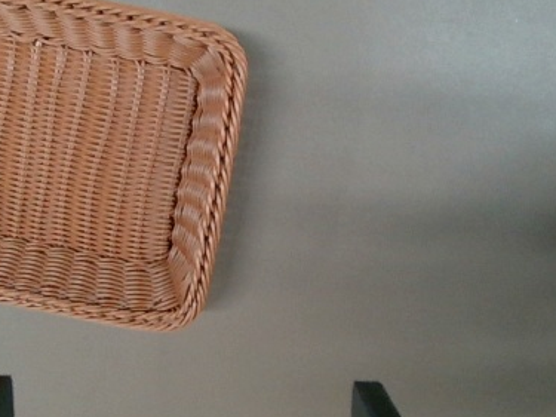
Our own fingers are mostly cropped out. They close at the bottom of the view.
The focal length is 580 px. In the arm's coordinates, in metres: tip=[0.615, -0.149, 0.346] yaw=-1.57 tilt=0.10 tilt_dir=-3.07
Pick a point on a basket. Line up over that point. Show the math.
Basket: pixel (215, 190)
Where the gripper would land: (203, 203)
Error right in the image ≈ 0.010 m
Error up in the image ≈ 0.011 m
Image right, in the arm's axes = (cos(yaw), sin(yaw)) = (cos(-1.57), sin(-1.57)) = (0.001, -1.000)
Image up, in the arm's axes = (-sin(yaw), cos(yaw)) = (1.000, 0.001)
Move = error right × image right + error up × image up = 0.010 × (0.001, -1.000) + 0.011 × (1.000, 0.001) = (0.011, -0.010) m
New position = tip + move = (0.615, -0.149) + (0.011, -0.010) = (0.626, -0.159) m
Distance to move = √(0.011² + (-0.010)²) = 0.015 m
Lined up before moving (within 0.02 m)? 0.015 < 0.02, so yes
